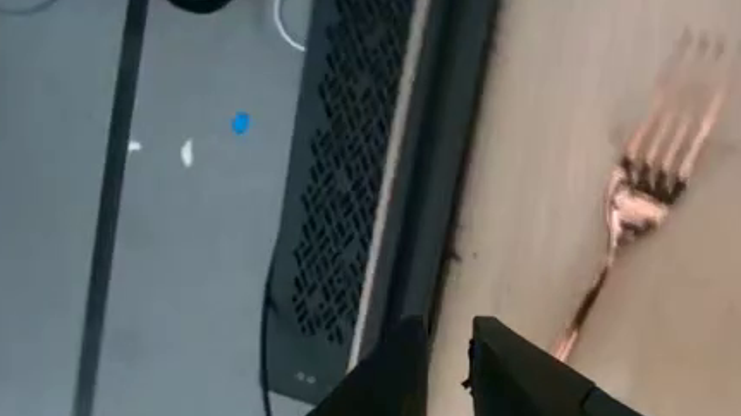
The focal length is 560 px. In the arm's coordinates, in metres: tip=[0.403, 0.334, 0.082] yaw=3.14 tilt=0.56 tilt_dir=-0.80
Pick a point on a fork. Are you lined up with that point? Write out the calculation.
Fork: at (654, 169)
Going straight down, the gripper lands at: (535, 311)
Gap right in the image ≈ 0.037 m
Gap up in the image ≈ 0.044 m
Image right, in the arm's axes = (cos(yaw), sin(yaw)) = (cos(3.14), sin(3.14)) = (-1.000, 0.002)
Image up, in the arm's axes = (-sin(yaw), cos(yaw)) = (-0.002, -1.000)
Move = gap right × image right + gap up × image up = 0.037 × (-1.000, 0.002) + 0.044 × (-0.002, -1.000) = (-0.037, -0.044) m
Target = tip + move = (0.403, 0.334) + (-0.037, -0.044) = (0.366, 0.290) m
Length of the move = √((-0.037)² + (-0.044)²) = 0.057 m
Lined up (within 0.02 m)? 0.057 ≥ 0.02, so no
